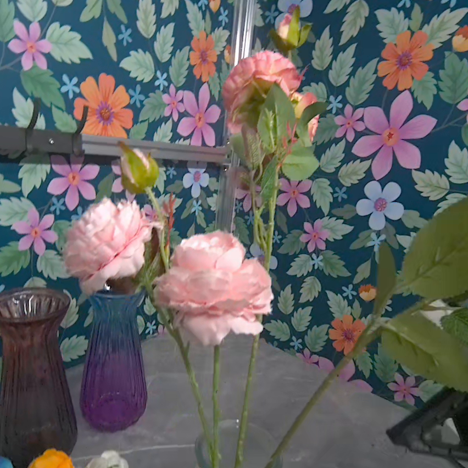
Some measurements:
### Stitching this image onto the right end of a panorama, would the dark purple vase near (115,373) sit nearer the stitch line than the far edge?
Yes.

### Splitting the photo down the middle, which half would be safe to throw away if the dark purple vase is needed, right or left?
Right.

